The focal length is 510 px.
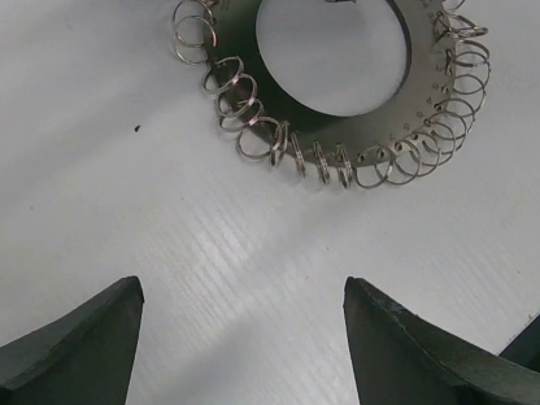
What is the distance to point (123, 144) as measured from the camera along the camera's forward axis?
233 mm

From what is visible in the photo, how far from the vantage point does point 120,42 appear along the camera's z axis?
0.244 m

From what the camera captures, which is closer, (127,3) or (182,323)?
(182,323)

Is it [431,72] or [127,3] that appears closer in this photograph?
[127,3]

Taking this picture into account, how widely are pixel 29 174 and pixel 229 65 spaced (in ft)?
0.352

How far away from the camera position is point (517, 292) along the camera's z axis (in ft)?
0.875

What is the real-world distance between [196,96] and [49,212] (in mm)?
87

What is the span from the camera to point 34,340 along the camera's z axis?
3.63 inches

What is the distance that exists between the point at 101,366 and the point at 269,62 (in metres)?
0.191

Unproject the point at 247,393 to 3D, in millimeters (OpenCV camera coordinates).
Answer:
(-10, 85, 222)

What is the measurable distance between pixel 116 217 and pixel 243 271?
6.3cm

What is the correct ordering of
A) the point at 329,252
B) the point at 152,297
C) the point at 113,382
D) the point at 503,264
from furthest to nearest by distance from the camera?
the point at 503,264, the point at 329,252, the point at 152,297, the point at 113,382

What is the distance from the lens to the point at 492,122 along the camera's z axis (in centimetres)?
28.6

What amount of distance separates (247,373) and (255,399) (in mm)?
12

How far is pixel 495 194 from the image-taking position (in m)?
0.276

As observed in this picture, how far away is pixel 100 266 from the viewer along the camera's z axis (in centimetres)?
21.9

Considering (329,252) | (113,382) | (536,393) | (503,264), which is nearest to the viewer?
(536,393)

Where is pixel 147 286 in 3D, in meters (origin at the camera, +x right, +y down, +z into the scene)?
(-0.054, 0.037, 0.222)

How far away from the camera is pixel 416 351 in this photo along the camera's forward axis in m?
0.089

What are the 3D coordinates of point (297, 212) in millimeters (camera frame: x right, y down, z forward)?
(13, 5, 246)

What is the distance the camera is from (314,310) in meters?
0.238

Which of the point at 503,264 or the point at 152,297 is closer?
the point at 152,297
